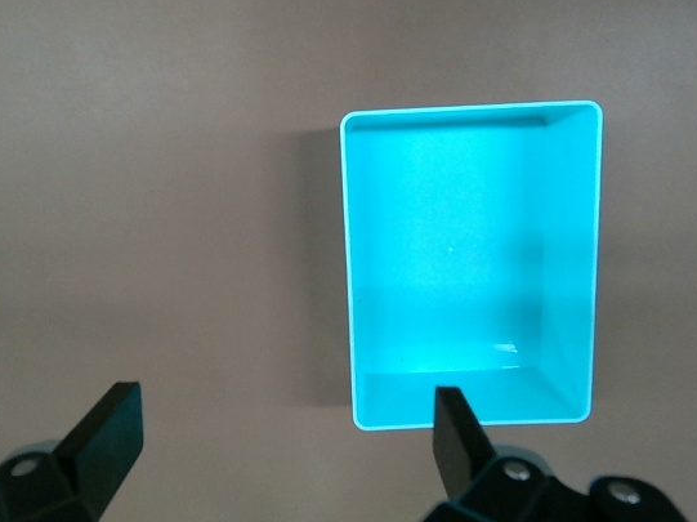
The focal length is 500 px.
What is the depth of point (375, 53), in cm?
54.8
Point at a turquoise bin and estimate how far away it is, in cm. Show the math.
Position in the image: (472, 203)
Edge pixels: (348, 269), (595, 260)
Span in pixels = sqrt((595 - 348)^2 + (269 - 260)^2) = 247 px
True span: about 25.8 cm
Depth = focal length * true span / span in pixels = 500 * 25.8 / 247 = 52.2 cm
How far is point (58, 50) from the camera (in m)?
0.554
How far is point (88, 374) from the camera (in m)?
0.614
